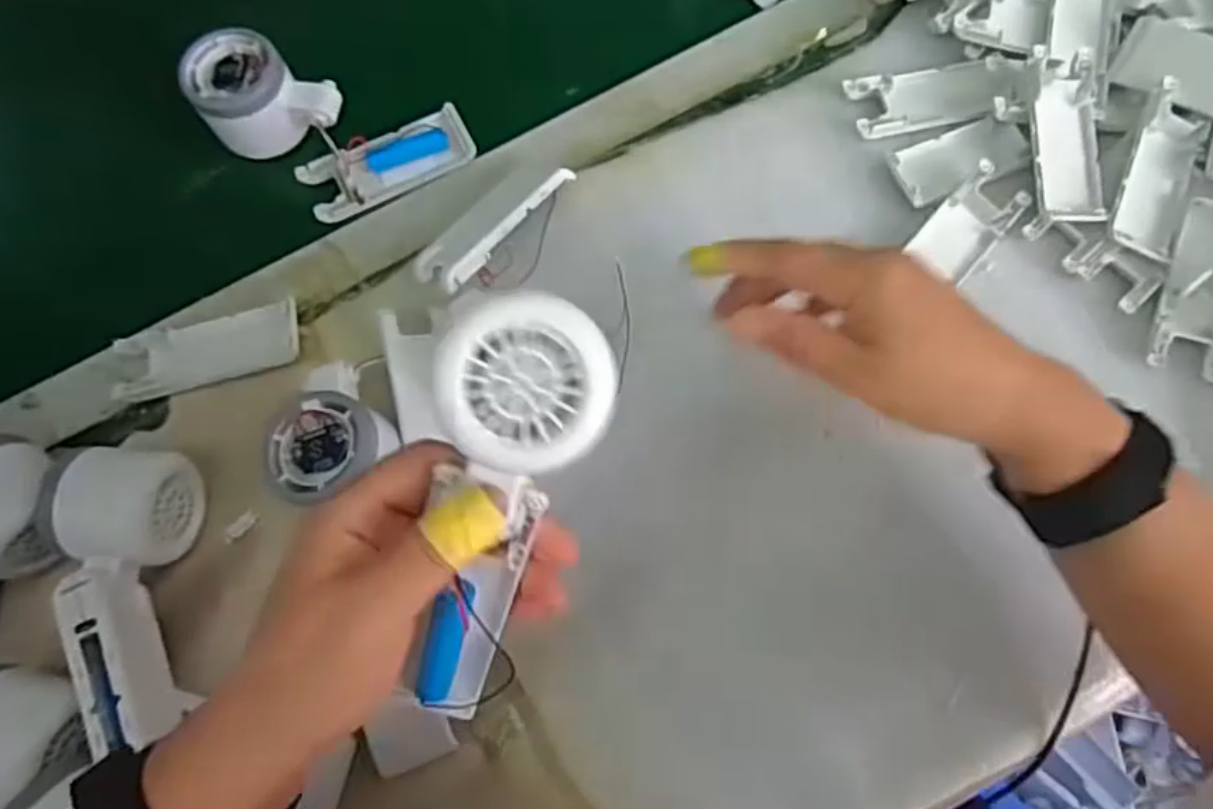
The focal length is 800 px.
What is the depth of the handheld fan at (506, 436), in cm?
28.0
